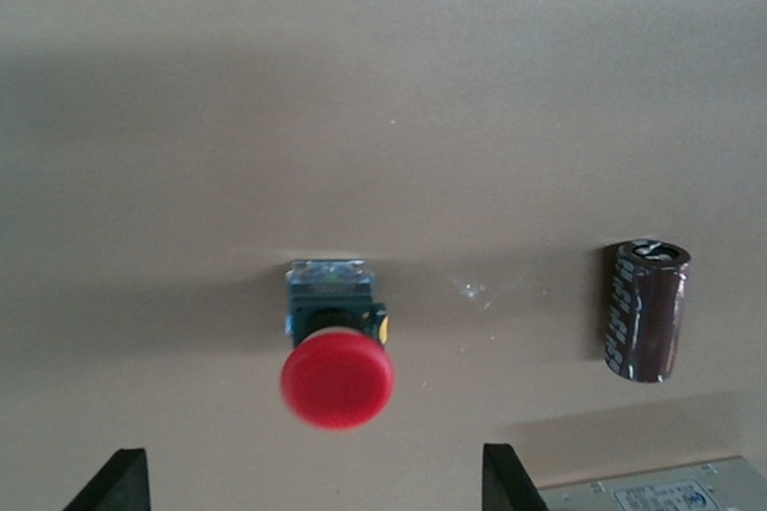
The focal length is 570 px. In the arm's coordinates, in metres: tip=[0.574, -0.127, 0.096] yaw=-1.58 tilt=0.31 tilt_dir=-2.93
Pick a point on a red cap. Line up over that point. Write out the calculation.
Red cap: at (338, 377)
Going straight down, the gripper lands at: (317, 399)
Gap right in the picture ≈ 0.008 m
Gap up in the picture ≈ 0.007 m
Picture right, in the arm's axes = (cos(yaw), sin(yaw)) = (cos(-1.58), sin(-1.58)) = (-0.009, -1.000)
Picture up, in the arm's axes = (-sin(yaw), cos(yaw)) = (1.000, -0.009)
Move = gap right · picture right + gap up · picture up = 0.008 · (-0.009, -1.000) + 0.007 · (1.000, -0.009) = (0.007, -0.008) m
New position = tip + move = (0.574, -0.127) + (0.007, -0.008) = (0.581, -0.135) m
Length of the move = √(0.007² + (-0.008)²) = 0.011 m
Lined up already (within 0.02 m)? 0.011 < 0.02, so yes
